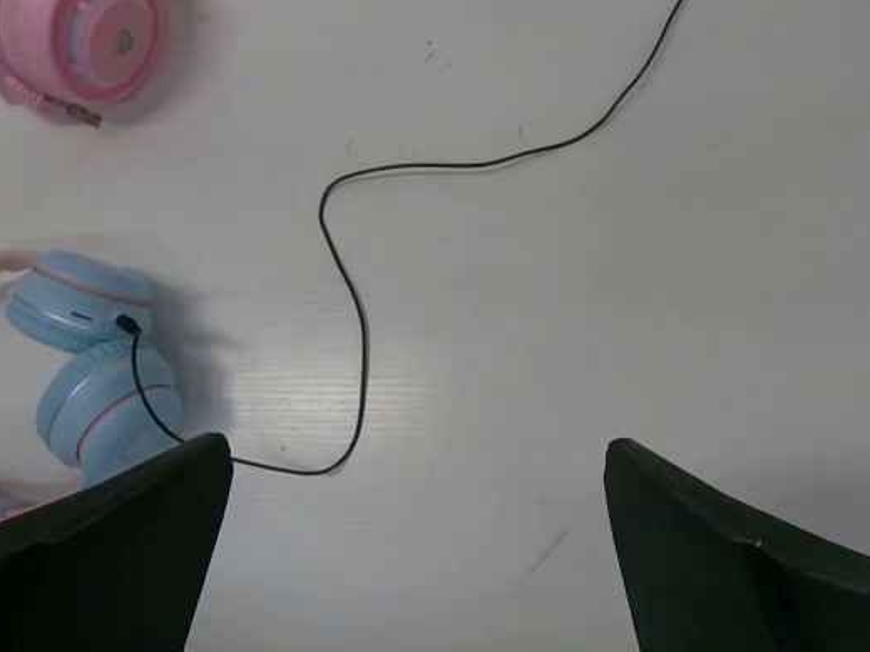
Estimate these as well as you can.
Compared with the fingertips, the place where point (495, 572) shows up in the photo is lower.
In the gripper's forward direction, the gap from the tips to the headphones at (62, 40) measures 0.324 meters.
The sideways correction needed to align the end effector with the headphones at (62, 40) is 0.227 meters to the left.
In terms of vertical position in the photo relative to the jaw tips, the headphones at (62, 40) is further up.
